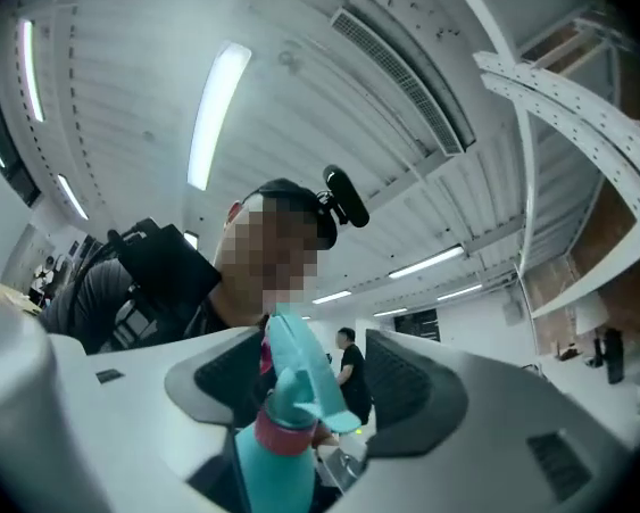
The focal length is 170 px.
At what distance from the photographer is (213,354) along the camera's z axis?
2.06 inches

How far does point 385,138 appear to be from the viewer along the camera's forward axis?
1080mm

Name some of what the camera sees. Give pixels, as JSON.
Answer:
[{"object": "pink collar", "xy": [282, 435]}]

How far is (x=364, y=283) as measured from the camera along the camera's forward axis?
4369mm

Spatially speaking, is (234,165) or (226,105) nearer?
(226,105)

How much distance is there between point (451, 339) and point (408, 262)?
3808 millimetres

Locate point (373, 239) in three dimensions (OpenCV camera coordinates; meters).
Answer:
(0.850, -0.266, 2.660)

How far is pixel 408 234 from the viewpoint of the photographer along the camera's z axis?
2518 mm

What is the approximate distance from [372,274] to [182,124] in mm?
4100

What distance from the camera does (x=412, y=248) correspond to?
9.333 ft

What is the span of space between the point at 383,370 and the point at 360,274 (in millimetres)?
3934

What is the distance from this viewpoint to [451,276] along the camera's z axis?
3959 mm

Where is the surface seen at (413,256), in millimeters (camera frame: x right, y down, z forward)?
(1784, 12, 3084)

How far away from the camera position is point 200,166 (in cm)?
115.2

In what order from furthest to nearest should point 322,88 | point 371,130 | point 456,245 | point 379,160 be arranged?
1. point 456,245
2. point 379,160
3. point 371,130
4. point 322,88

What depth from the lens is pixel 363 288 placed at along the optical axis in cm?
439.2

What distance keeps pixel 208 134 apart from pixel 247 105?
1.492 ft

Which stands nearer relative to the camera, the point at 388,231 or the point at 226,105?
the point at 226,105
